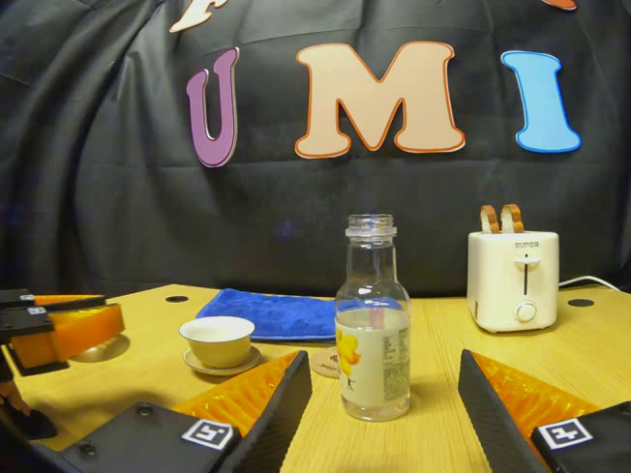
The spot at (432, 432) is at a depth of 7.8 in.
Between the spot at (529, 327) and the spot at (442, 411), the one closer to the camera is the spot at (442, 411).
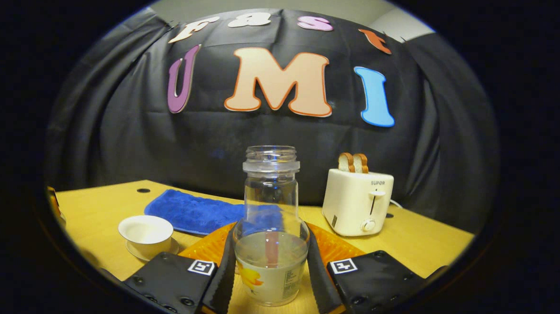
The spot at (215, 83) is at a depth of 18.3 in.
Between the spot at (359, 118) and the spot at (321, 224), the one closer to the camera is the spot at (321, 224).
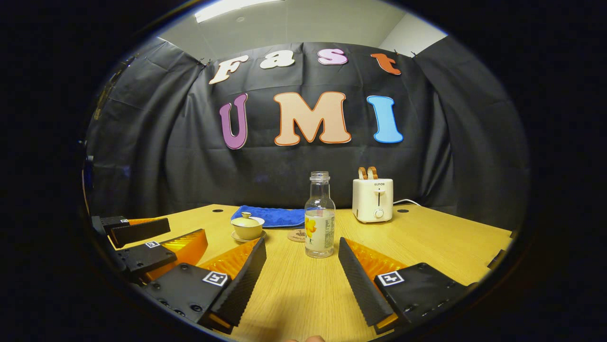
The spot at (310, 151) is at a depth of 27.3 in.
Between the spot at (359, 94) and the spot at (224, 165), the one closer to the camera is the spot at (359, 94).
